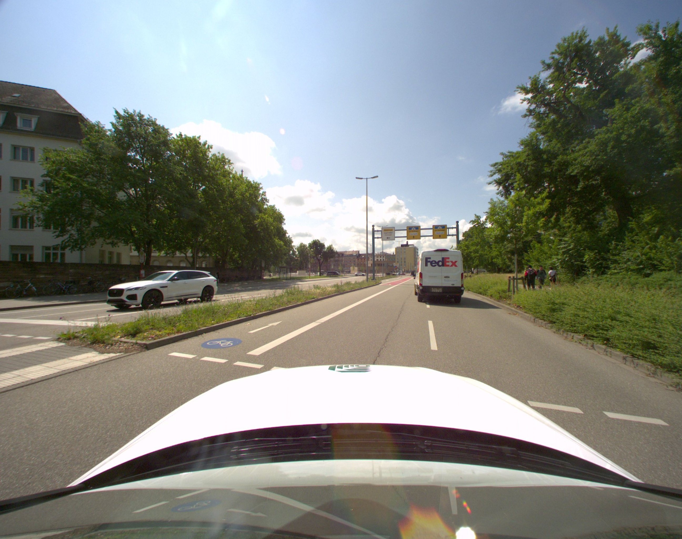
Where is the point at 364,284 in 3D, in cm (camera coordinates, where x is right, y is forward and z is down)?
(169, 2262, 148)

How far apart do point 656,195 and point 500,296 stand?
14.9 m

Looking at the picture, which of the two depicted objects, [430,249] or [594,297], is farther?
[430,249]

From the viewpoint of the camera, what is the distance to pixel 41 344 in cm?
491

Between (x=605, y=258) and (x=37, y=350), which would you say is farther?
(x=605, y=258)

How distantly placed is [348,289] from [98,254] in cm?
3122

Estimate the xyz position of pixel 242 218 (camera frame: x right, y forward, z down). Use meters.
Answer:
(-14.33, 35.32, -6.72)

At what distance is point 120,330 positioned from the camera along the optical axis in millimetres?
5355

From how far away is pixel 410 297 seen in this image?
14.4 m

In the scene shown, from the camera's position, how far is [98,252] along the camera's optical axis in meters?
29.1

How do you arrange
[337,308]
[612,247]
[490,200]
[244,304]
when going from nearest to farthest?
[244,304] < [337,308] < [490,200] < [612,247]

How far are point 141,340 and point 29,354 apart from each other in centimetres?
159

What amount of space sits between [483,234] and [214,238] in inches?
1323

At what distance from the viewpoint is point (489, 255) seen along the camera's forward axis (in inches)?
2098

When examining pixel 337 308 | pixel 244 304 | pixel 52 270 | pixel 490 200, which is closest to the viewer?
pixel 244 304

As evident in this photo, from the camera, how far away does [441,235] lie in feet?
107

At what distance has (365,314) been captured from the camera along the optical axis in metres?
8.60

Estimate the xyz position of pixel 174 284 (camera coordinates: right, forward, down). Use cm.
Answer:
(-782, 1167, 72)

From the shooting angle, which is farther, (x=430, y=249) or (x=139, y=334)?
(x=430, y=249)

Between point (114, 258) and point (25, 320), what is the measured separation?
3092 centimetres

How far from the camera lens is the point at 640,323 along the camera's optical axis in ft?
13.6

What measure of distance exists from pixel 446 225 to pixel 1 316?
3509 cm

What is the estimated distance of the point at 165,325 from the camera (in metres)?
5.92
